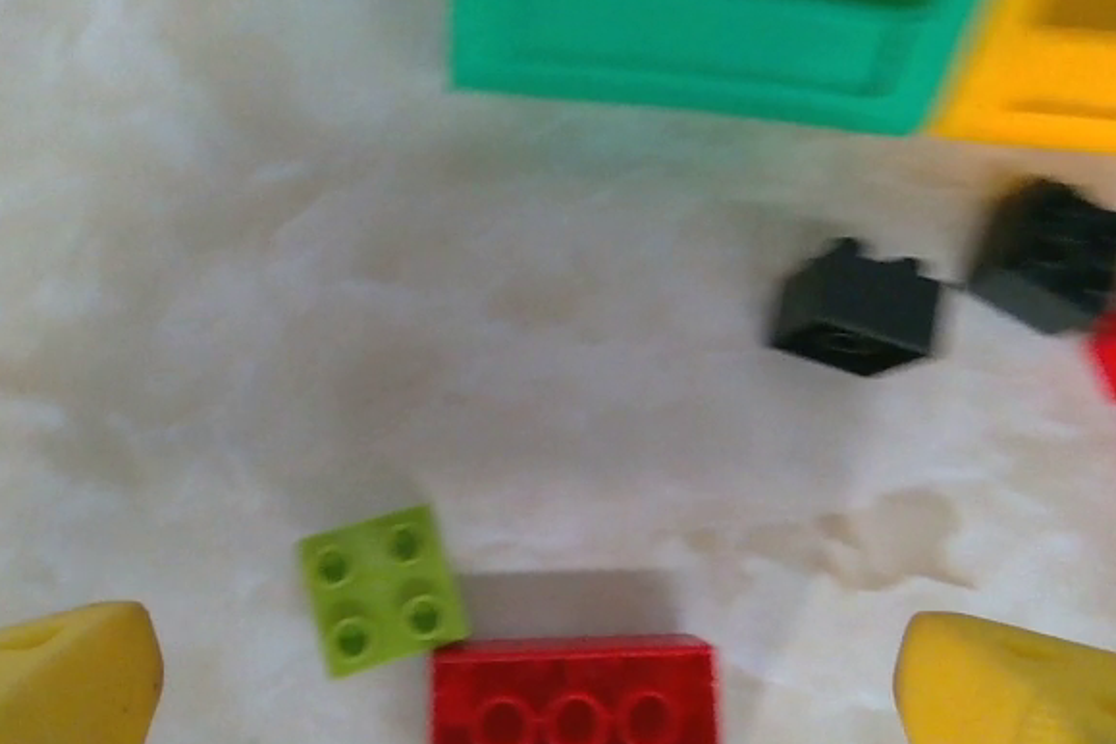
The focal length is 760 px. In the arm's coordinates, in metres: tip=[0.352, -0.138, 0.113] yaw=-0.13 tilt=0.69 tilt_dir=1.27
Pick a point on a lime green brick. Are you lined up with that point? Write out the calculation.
Lime green brick: pixel (382, 588)
Spot straight below the gripper: (473, 596)
Offset right in the picture ≈ -0.022 m
Offset up in the picture ≈ 0.003 m
Picture right, in the arm's axes = (cos(yaw), sin(yaw)) = (cos(-0.13), sin(-0.13)) = (0.992, -0.130)
Picture up, in the arm's axes = (-sin(yaw), cos(yaw)) = (0.130, 0.992)
Move = offset right × picture right + offset up × picture up = -0.022 × (0.992, -0.130) + 0.003 × (0.130, 0.992) = (-0.021, 0.006) m
Goal = tip + move = (0.352, -0.138) + (-0.021, 0.006) = (0.331, -0.132) m
Distance to move = √((-0.021)² + 0.006²) = 0.022 m
Lined up (within 0.02 m)? 0.022 ≥ 0.02, so no
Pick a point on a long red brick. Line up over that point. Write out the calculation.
Long red brick: pixel (571, 721)
Spot straight below the gripper: (473, 596)
Offset right in the picture ≈ 0.020 m
Offset up in the picture ≈ -0.026 m
Picture right, in the arm's axes = (cos(yaw), sin(yaw)) = (cos(-0.13), sin(-0.13)) = (0.992, -0.130)
Picture up, in the arm's axes = (-sin(yaw), cos(yaw)) = (0.130, 0.992)
Move = offset right × picture right + offset up × picture up = 0.020 × (0.992, -0.130) + (-0.026) × (0.130, 0.992) = (0.016, -0.028) m
Goal = tip + move = (0.352, -0.138) + (0.016, -0.028) = (0.368, -0.166) m
Distance to move = √(0.016² + (-0.028)²) = 0.032 m
Lined up before moving (within 0.02 m)? 0.032 ≥ 0.02, so no
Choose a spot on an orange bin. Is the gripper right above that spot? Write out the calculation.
Orange bin: pixel (1074, 37)
Spot straight below the gripper: (473, 596)
Offset right in the picture ≈ 0.135 m
Offset up in the picture ≈ 0.129 m
Picture right, in the arm's axes = (cos(yaw), sin(yaw)) = (cos(-0.13), sin(-0.13)) = (0.992, -0.130)
Picture up, in the arm's axes = (-sin(yaw), cos(yaw)) = (0.130, 0.992)
Move = offset right × picture right + offset up × picture up = 0.135 × (0.992, -0.130) + 0.129 × (0.130, 0.992) = (0.151, 0.110) m
Goal = tip + move = (0.352, -0.138) + (0.151, 0.110) = (0.503, -0.028) m
Distance to move = √(0.151² + 0.110²) = 0.187 m
Lined up (within 0.02 m)? 0.187 ≥ 0.02, so no
